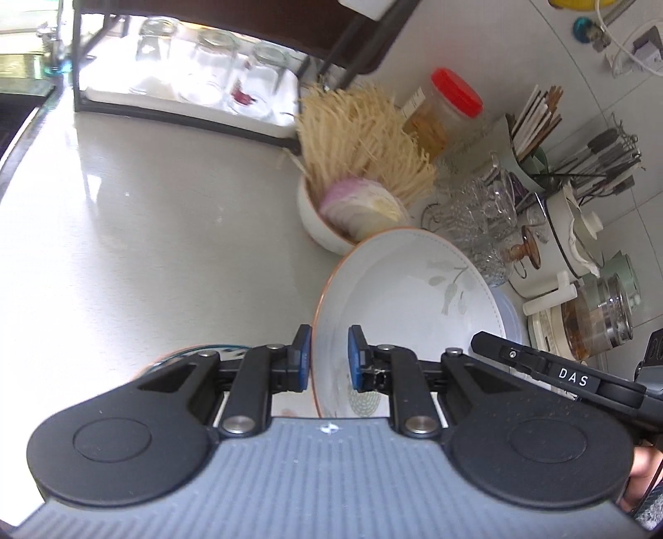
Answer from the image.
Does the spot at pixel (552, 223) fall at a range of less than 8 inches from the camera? No
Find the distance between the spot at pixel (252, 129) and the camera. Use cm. It's about 33.1 centimeters away.
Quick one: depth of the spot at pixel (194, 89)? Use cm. Its depth is about 31.8 centimeters.
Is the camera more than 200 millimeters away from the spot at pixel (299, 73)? Yes
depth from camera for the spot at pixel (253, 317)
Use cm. Roughly 26.6 centimeters from the viewpoint.
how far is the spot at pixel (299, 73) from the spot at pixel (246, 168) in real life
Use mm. Roughly 195 millimeters.
